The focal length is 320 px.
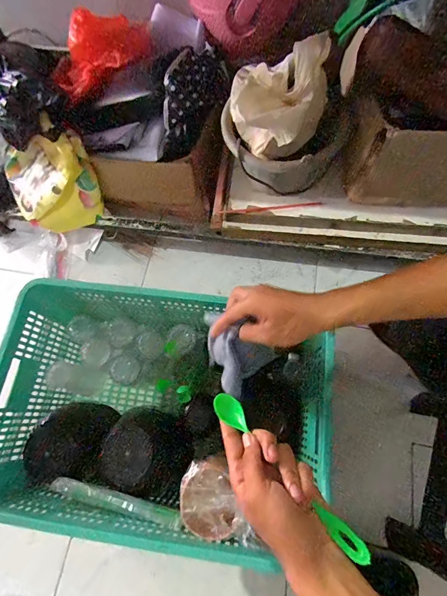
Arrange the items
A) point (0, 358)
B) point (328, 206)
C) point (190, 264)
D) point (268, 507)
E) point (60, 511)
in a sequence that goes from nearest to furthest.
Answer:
point (268, 507) < point (60, 511) < point (0, 358) < point (328, 206) < point (190, 264)

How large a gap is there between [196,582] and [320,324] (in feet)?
2.376

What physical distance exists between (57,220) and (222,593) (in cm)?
95.1

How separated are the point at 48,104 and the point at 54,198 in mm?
201

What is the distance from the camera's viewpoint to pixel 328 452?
543 millimetres

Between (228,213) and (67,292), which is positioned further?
(228,213)

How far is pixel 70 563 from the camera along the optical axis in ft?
2.328

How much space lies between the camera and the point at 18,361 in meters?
0.633

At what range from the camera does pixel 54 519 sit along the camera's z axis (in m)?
0.524

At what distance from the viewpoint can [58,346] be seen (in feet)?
2.475

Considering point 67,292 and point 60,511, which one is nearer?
point 60,511

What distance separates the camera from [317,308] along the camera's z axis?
0.362m

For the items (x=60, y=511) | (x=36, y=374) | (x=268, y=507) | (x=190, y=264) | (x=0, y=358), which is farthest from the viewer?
(x=190, y=264)

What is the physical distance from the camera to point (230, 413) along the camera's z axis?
0.367 meters

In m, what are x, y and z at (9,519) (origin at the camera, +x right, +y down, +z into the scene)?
(-0.332, 0.344, 0.502)

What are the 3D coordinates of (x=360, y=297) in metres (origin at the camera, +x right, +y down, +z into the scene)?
(0.146, 0.000, 0.345)

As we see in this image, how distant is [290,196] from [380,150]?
0.201m

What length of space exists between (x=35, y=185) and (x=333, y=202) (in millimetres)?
701

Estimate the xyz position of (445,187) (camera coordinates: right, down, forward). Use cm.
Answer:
(45.2, -22.5, 66.0)

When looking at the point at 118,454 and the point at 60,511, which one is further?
the point at 118,454

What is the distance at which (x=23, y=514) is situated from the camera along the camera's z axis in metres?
0.516

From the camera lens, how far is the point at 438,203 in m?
0.704
